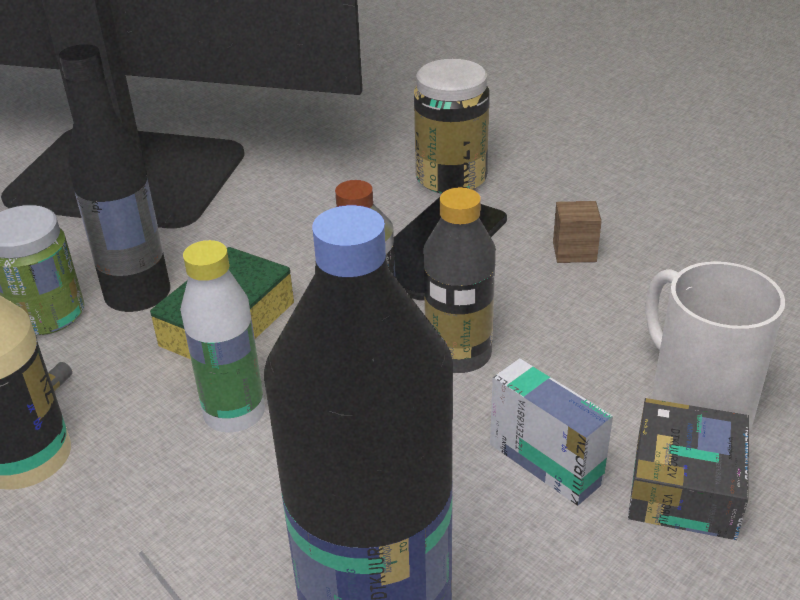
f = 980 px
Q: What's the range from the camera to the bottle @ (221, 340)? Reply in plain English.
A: Around 0.694 metres.
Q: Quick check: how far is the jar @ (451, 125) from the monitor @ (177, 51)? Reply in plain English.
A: Looks like 0.273 metres.
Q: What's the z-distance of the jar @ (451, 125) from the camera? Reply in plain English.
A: 0.954 metres or so.
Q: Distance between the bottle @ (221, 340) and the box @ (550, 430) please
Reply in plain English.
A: It comes to 0.238 metres.
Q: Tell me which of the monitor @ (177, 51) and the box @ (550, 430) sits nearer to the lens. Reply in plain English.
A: The box, it seems.
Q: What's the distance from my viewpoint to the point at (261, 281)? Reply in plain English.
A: Roughly 0.834 metres from the viewpoint.
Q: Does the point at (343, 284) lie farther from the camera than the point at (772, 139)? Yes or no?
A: no
